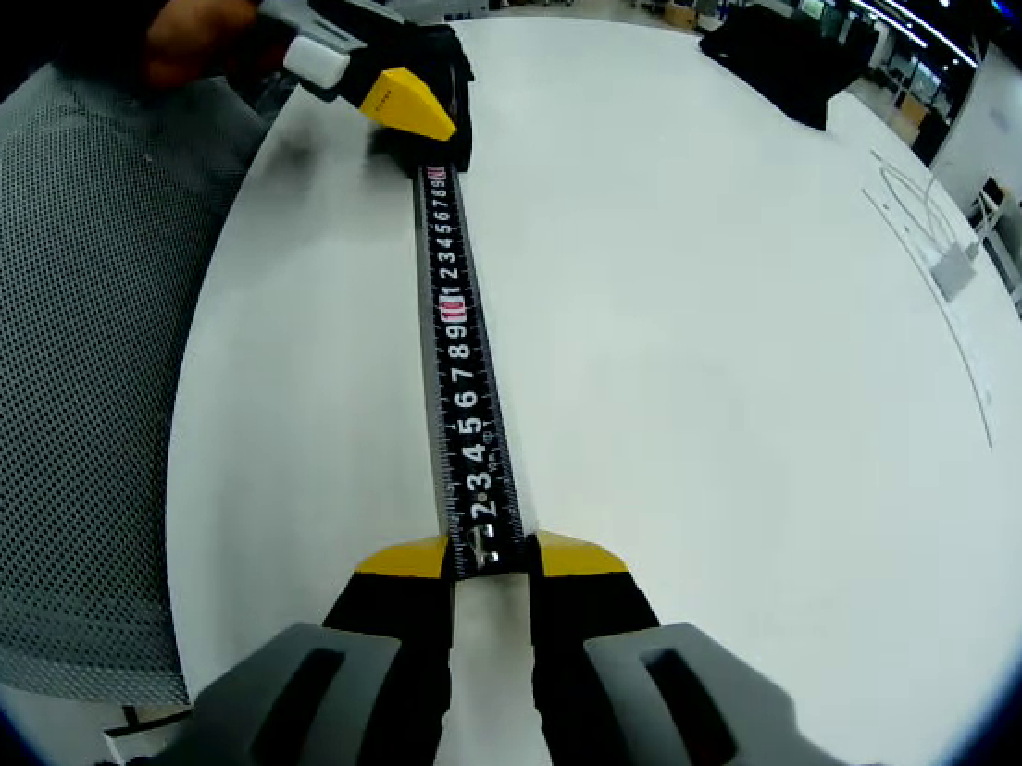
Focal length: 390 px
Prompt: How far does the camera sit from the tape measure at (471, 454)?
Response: Roughly 129 millimeters

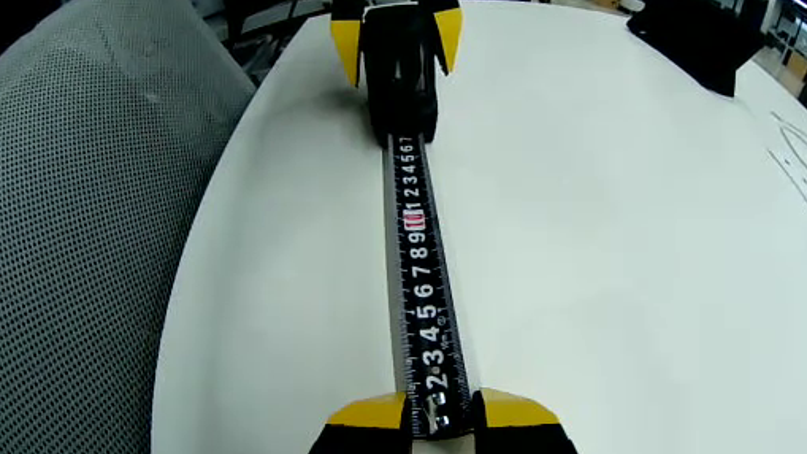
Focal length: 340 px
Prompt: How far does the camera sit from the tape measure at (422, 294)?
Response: Roughly 145 millimeters

